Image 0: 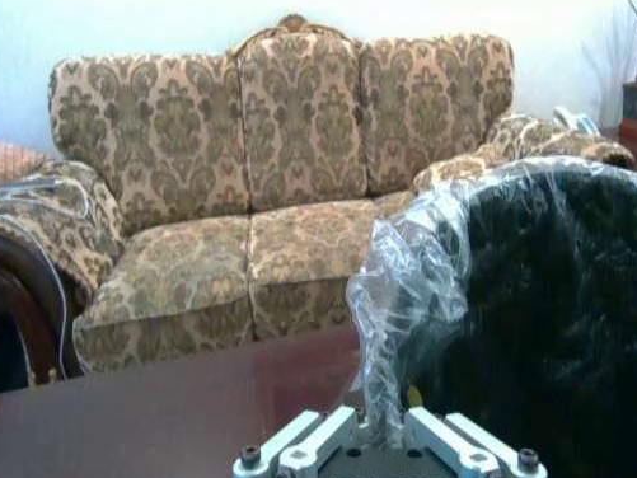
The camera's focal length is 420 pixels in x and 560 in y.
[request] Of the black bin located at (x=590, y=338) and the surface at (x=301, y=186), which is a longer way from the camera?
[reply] the surface at (x=301, y=186)
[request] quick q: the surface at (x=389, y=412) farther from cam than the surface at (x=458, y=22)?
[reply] nope
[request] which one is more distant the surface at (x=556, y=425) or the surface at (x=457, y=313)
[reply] the surface at (x=556, y=425)
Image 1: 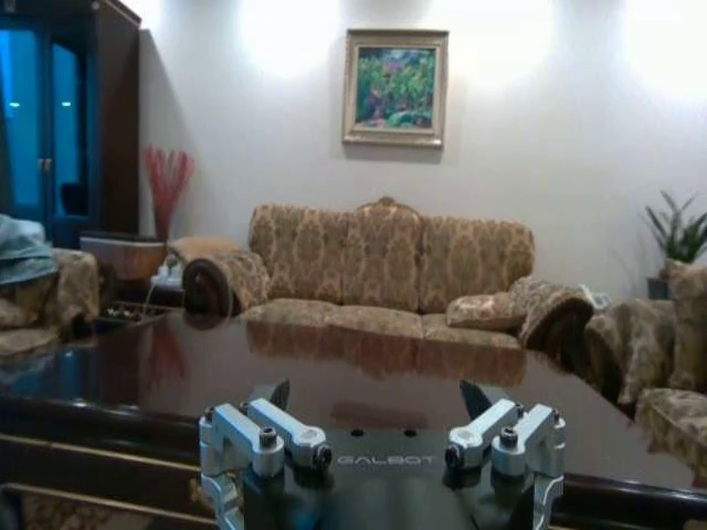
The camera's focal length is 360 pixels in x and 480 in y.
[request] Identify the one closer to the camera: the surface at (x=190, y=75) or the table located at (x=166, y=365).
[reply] the table located at (x=166, y=365)
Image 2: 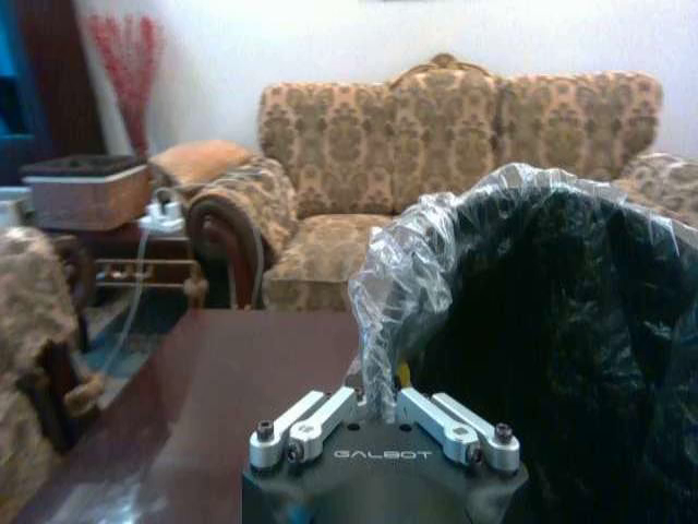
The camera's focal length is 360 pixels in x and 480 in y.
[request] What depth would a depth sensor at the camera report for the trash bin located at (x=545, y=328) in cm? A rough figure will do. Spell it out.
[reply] twenty-eight centimetres
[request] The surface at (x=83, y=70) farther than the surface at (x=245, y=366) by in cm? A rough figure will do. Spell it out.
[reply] one hundred twenty-nine centimetres
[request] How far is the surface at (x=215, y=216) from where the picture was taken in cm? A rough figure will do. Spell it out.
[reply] one hundred forty-six centimetres
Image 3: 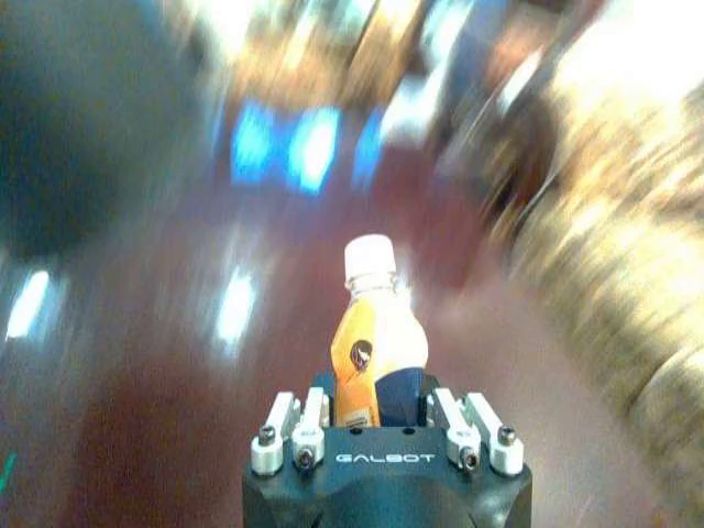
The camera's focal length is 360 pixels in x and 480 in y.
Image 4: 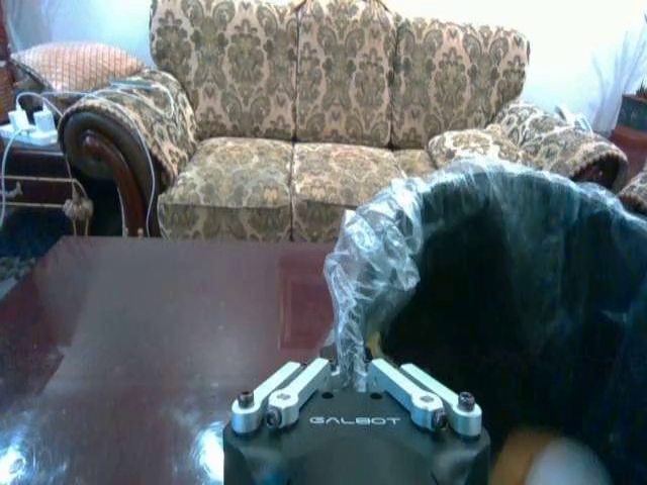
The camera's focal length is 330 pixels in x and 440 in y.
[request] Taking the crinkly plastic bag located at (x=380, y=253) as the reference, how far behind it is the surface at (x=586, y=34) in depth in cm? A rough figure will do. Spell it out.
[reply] one hundred ninety-six centimetres
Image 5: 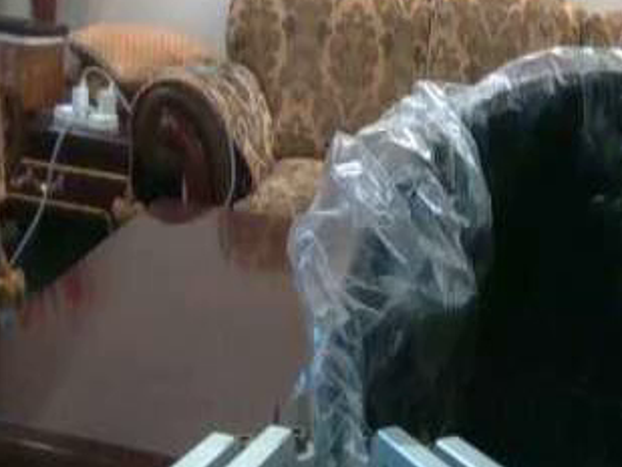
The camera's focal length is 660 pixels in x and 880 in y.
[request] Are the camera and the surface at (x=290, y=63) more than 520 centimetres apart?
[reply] nope
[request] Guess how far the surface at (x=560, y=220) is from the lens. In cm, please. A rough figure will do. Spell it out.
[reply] twenty-eight centimetres
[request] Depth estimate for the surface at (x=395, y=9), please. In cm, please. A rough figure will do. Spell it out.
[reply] two hundred forty-two centimetres
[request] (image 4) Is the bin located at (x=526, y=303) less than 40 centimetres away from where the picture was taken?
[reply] yep
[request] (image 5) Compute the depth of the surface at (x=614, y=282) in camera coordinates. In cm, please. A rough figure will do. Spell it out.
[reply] twenty-eight centimetres
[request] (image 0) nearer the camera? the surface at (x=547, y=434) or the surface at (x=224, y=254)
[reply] the surface at (x=547, y=434)
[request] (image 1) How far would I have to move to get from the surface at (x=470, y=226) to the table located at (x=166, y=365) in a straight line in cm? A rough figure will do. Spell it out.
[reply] two hundred eight centimetres
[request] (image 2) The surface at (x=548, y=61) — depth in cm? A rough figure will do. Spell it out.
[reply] two hundred five centimetres
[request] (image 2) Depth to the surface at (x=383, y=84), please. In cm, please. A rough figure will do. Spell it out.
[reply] one hundred ninety-five centimetres
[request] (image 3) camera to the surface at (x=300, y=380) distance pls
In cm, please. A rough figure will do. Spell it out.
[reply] forty-four centimetres
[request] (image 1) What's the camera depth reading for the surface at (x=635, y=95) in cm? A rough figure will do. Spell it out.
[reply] two hundred sixty-six centimetres
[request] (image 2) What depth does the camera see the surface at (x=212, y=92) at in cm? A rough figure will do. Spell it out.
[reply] two hundred twenty-two centimetres
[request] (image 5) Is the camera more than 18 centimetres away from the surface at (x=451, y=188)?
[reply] yep
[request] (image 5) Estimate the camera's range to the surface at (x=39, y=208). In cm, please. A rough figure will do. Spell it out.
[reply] two hundred seven centimetres
